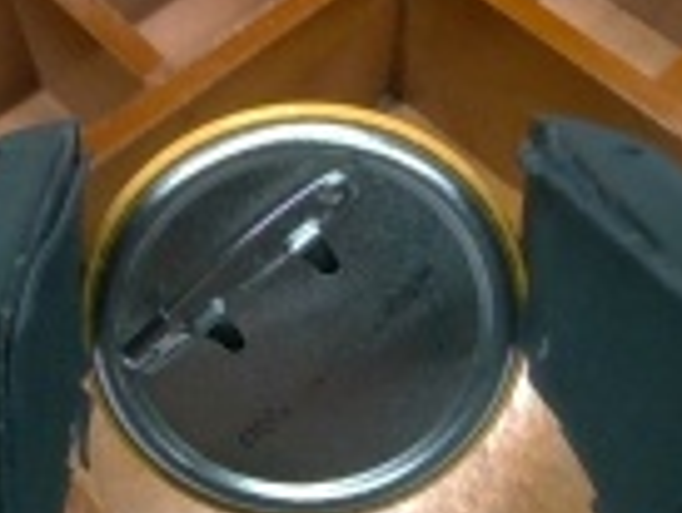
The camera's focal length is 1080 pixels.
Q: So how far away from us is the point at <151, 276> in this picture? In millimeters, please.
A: Around 96 mm.
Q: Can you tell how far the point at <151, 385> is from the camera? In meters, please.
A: The point at <151, 385> sits about 0.098 m away.
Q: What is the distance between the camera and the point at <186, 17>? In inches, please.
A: About 10.8 in.
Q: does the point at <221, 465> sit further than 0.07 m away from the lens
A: yes
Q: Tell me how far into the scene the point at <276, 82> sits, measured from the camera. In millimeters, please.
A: About 220 mm from the camera.
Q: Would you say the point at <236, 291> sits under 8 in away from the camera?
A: yes
